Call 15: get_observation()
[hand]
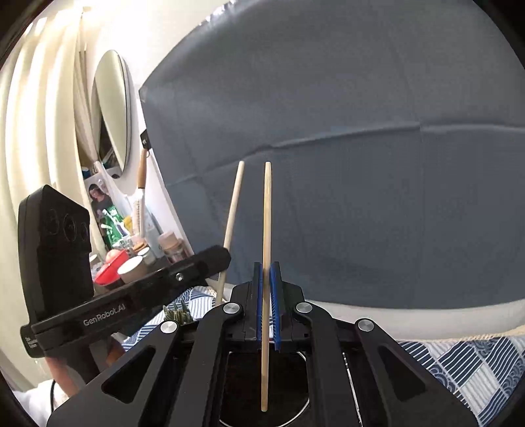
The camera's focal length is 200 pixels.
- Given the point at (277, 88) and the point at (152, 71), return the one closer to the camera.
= point at (277, 88)
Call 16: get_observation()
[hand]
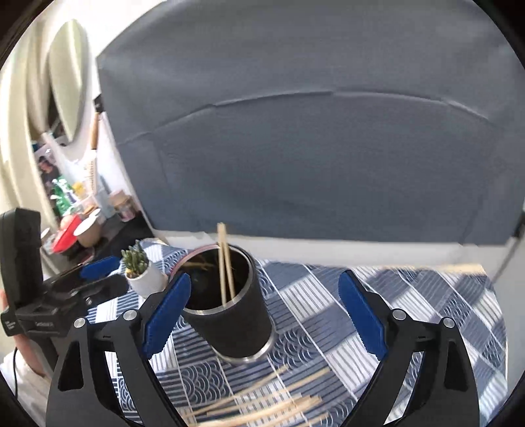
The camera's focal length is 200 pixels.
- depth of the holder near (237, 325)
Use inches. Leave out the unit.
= 7.9
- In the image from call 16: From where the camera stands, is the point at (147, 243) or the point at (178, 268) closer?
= point at (178, 268)
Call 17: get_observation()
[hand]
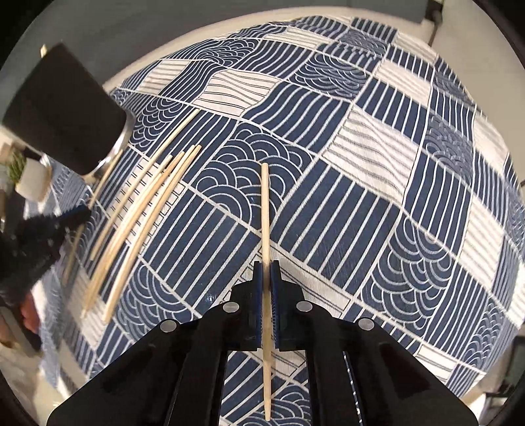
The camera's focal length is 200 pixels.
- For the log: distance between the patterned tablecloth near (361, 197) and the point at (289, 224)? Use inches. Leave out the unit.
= 2.3
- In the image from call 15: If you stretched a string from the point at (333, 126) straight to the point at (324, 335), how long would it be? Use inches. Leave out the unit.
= 9.5
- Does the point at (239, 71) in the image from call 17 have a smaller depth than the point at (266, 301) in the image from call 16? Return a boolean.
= True
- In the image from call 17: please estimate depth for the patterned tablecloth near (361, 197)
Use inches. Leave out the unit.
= 5.3
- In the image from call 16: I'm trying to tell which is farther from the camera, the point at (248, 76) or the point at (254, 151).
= point at (254, 151)
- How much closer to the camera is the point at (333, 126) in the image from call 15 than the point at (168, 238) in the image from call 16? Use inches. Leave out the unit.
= 15.9
